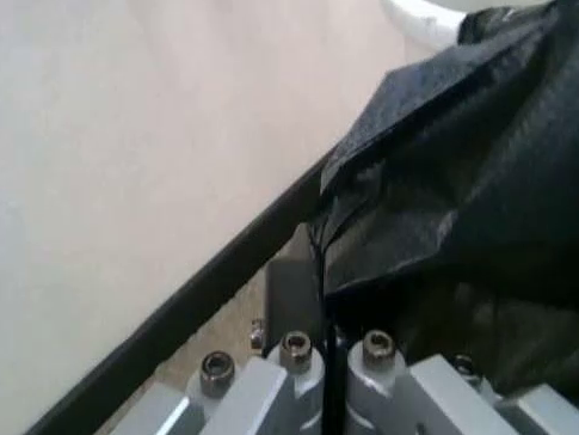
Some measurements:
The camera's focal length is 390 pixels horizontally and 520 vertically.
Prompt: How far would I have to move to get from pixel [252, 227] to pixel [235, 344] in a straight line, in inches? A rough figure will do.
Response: Pixel [252, 227] and pixel [235, 344] are 5 inches apart.

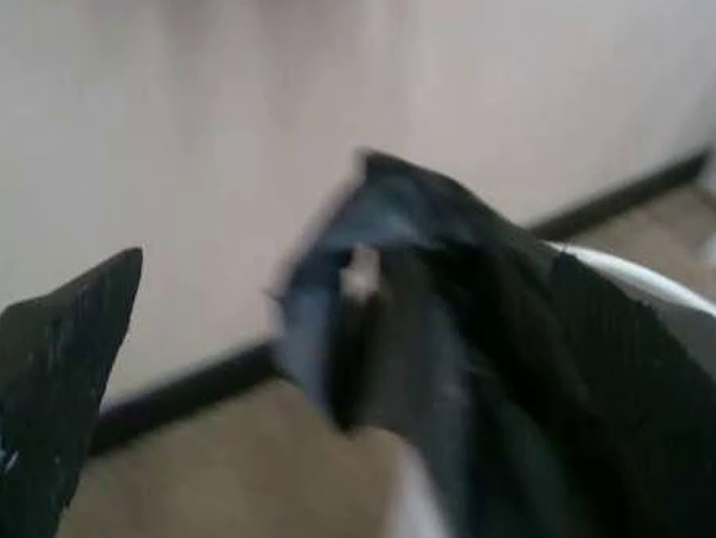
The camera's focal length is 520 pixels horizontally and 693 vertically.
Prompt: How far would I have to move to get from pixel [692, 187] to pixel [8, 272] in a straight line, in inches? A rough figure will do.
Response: Pixel [692, 187] and pixel [8, 272] are 43 inches apart.

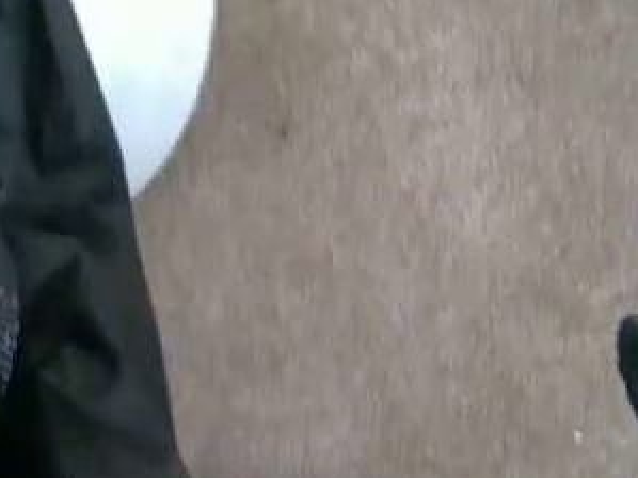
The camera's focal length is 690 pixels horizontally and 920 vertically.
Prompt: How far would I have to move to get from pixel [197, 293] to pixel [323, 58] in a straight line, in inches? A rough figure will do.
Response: Pixel [197, 293] and pixel [323, 58] are 5 inches apart.

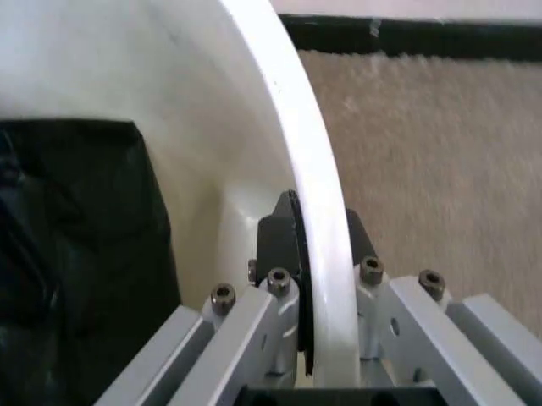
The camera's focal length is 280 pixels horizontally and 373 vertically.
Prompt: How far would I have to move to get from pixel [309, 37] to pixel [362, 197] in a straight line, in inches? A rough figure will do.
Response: Pixel [309, 37] and pixel [362, 197] are 8 inches apart.

